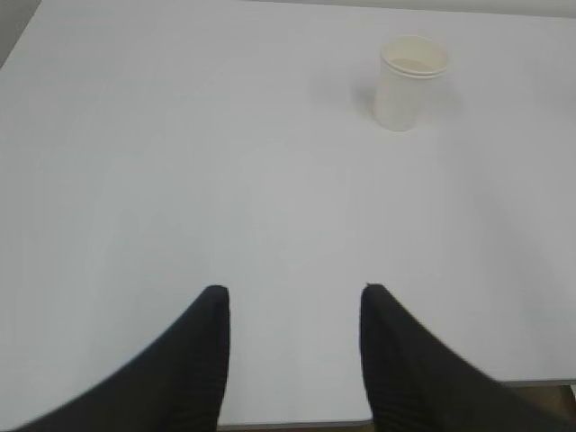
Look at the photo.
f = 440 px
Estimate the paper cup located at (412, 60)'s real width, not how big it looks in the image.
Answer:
5.6cm
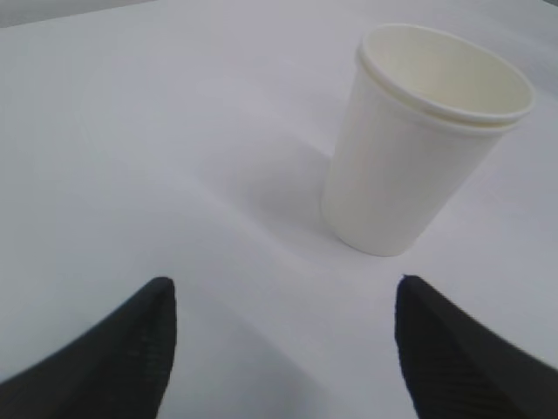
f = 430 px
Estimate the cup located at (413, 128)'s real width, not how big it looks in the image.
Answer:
5.9cm
